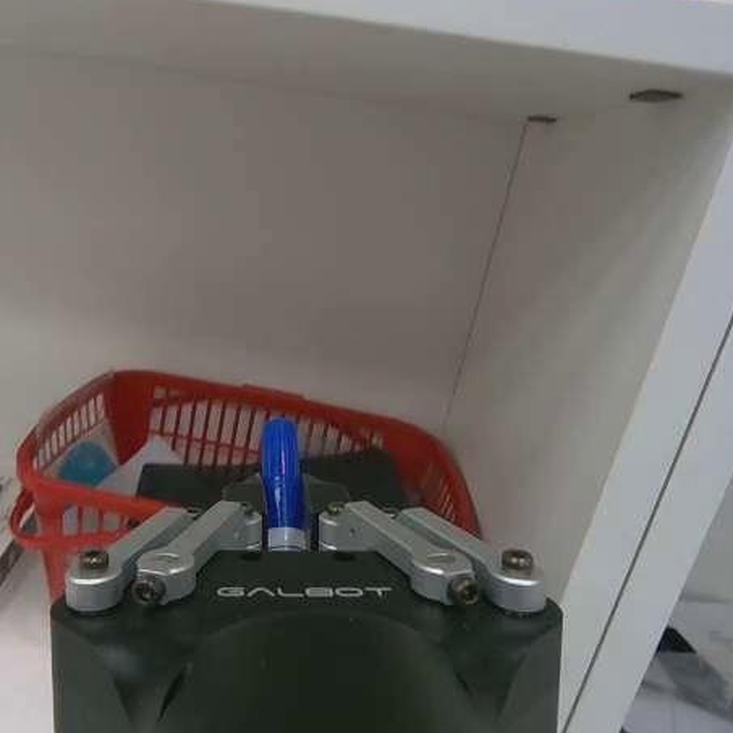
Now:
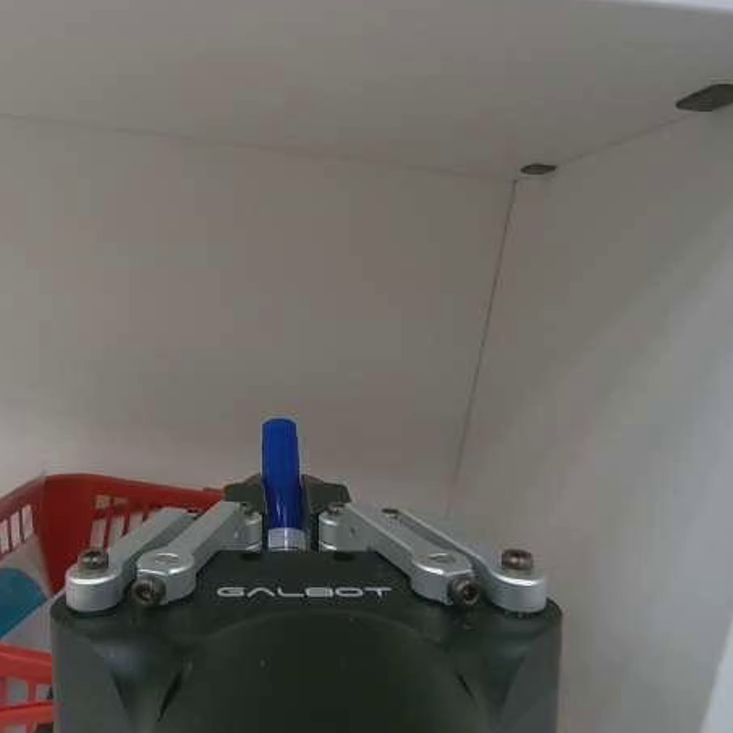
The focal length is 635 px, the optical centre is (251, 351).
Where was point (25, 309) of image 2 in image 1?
[94, 230]
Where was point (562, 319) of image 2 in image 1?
[544, 256]
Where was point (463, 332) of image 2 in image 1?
[471, 259]
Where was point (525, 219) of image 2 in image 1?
[530, 162]
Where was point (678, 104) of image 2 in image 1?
[631, 96]
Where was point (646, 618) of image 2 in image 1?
[563, 480]
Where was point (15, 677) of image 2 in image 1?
[110, 511]
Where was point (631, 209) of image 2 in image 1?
[598, 172]
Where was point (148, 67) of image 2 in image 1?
[211, 44]
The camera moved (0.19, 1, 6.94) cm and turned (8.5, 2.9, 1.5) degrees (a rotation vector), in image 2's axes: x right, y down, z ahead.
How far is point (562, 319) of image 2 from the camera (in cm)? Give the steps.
Match in image 1: (544, 256)
Lens distortion: small
Corrected for the turn = (544, 256) rotated by (-8.5, -2.9, -1.5) degrees = (501, 345)
Shift in x = 501 - 562 = -61 px
Pixels from centre = 501 - 251 = 250 px
Depth = (focal length * move right - pixels from centre * move ahead) / shift = (635 * 0.19 - 250 * 6.94) / (-61) = (120.65 - 1735) / (-61) = -1614.35 / (-61) = 26.5 cm
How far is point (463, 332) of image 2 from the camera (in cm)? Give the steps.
Match in image 1: (471, 259)
Lens distortion: small
Corrected for the turn = (471, 259) rotated by (-8.5, -2.9, -1.5) degrees = (432, 349)
Shift in x = 432 - 463 = -31 px
Pixels from centre = 432 - 251 = 181 px
Depth = (focal length * move right - pixels from centre * move ahead) / shift = (635 * 0.19 - 181 * 6.94) / (-31) = (120.65 - 1256.14) / (-31) = -1135.49 / (-31) = 36.6 cm
